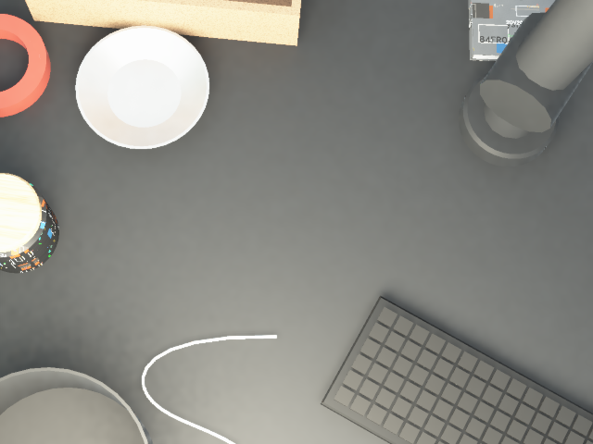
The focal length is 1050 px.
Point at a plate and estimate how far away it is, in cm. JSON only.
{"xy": [142, 87], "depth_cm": 117.6}
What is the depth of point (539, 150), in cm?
114.5
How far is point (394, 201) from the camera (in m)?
1.156
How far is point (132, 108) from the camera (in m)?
1.169
